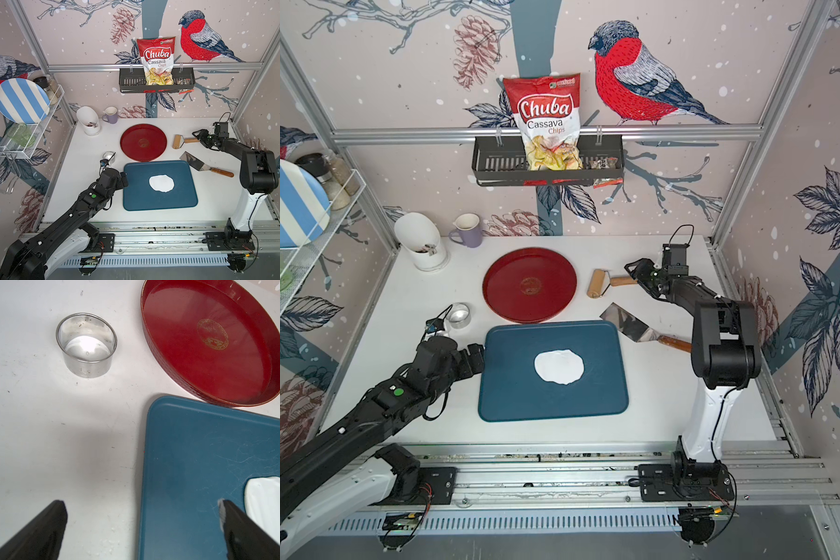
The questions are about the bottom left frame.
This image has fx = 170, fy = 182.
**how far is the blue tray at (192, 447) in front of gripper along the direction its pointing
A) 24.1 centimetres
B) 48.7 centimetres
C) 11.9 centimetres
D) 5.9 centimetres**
C)

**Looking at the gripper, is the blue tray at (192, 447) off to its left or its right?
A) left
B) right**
B)

